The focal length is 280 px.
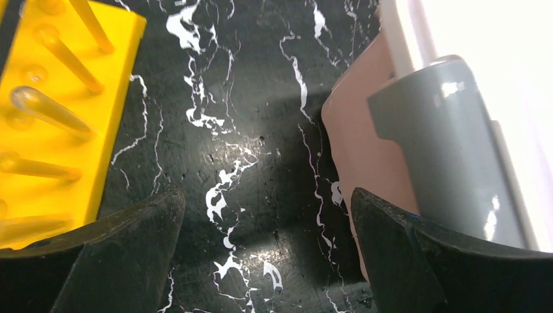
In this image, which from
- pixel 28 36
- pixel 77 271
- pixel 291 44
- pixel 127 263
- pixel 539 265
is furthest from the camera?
pixel 291 44

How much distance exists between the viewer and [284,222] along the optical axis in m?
0.238

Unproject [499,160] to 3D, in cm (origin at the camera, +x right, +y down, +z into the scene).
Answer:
(8.3, 0.1, 10.1)

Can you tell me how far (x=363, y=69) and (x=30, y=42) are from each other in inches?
9.09

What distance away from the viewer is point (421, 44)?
0.109 meters

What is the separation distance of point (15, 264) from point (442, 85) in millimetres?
129

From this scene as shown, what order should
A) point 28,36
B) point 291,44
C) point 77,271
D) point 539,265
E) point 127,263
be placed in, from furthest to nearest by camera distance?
point 291,44 > point 28,36 > point 127,263 > point 77,271 > point 539,265

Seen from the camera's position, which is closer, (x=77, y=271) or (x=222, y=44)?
(x=77, y=271)

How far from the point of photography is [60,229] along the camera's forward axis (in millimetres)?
185

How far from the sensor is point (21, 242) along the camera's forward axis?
16.8cm

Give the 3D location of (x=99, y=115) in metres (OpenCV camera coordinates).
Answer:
(-0.125, -0.032, 0.203)

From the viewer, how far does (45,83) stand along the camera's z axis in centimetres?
19.8

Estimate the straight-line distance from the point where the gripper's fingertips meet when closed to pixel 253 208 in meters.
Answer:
0.088

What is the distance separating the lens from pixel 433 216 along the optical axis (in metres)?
0.110

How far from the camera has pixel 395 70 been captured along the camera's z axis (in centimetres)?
11.7

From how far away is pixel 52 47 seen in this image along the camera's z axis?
14.5 cm

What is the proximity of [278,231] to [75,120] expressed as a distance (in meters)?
0.165

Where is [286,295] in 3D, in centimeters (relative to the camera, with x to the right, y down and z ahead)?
(1.3, 11.2, 23.1)

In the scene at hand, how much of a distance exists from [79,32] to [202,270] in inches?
7.93

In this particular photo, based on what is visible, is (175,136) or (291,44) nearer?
(175,136)

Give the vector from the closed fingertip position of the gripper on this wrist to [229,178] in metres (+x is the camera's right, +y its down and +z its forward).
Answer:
(-0.032, -0.002, 0.083)

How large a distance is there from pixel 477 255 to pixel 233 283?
0.638 ft

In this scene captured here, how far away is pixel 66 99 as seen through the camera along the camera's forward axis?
0.199m

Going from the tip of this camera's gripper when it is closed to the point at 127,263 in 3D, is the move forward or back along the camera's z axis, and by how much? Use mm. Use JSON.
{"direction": "back", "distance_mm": 58}

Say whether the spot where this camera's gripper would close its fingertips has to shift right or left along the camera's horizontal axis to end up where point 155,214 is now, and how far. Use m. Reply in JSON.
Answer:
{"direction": "left", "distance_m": 0.044}

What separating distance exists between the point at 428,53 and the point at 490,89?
0.026 metres
